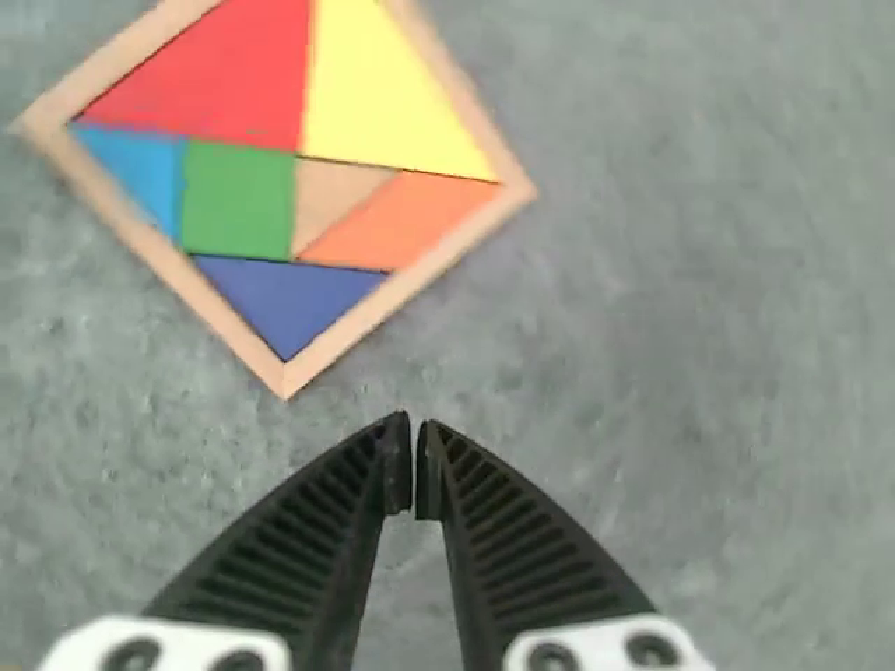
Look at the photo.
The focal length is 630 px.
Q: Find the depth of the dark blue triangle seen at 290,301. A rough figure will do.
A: In camera coordinates, the dark blue triangle seen at 290,301 has a depth of 0.23 m.
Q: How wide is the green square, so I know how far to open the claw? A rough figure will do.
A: The width of the green square is 0.04 m.
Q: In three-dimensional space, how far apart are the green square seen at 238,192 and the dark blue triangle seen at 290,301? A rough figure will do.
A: Measured in 3D, the distance from the green square seen at 238,192 to the dark blue triangle seen at 290,301 is 0.04 m.
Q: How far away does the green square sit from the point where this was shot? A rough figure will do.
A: The picture puts the green square at a depth of 0.22 m.
